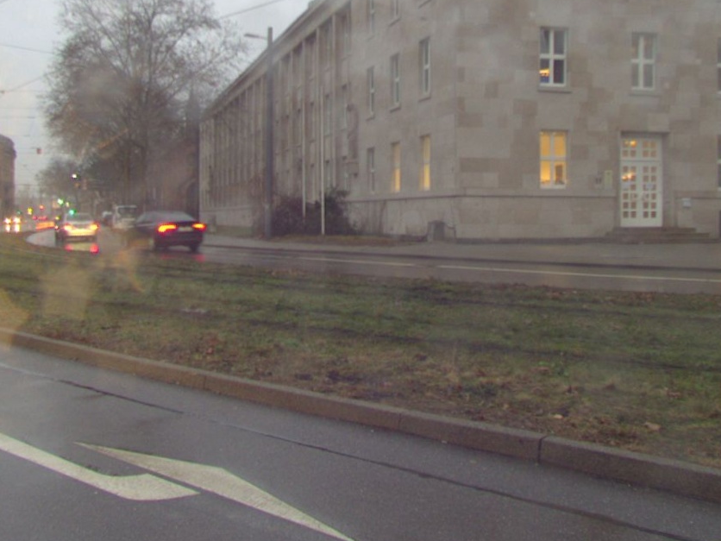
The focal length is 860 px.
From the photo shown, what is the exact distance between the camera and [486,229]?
2951cm

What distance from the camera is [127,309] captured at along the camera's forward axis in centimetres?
1211

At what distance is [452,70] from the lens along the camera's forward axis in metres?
29.3

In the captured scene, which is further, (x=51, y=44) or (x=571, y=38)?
(x=51, y=44)

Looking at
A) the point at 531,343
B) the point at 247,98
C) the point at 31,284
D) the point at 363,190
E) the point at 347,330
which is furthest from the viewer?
the point at 247,98

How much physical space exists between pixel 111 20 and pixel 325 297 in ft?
158

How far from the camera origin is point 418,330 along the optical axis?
10.1 m

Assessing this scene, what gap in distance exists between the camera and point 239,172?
7450 cm

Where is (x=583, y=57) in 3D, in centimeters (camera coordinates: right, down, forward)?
(781, -730, 3037)

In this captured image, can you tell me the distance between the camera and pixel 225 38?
181 ft

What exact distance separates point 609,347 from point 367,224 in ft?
97.8

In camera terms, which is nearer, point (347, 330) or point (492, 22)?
point (347, 330)

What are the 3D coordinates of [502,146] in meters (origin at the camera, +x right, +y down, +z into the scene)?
(4.84, -4.15, 29.56)

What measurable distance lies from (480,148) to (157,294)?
16923 mm

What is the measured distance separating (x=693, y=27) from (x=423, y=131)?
34.3 ft

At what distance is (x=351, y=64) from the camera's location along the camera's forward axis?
4039 cm

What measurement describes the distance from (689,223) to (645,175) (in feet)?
7.49

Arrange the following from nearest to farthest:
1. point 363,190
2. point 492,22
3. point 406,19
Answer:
point 492,22 < point 406,19 < point 363,190

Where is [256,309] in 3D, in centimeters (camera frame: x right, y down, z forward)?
(-145, 52, 1198)

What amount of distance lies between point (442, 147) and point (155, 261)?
11.4 metres

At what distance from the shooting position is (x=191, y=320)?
10.9 meters

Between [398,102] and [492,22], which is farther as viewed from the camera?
[398,102]

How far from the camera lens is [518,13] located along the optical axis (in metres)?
29.6
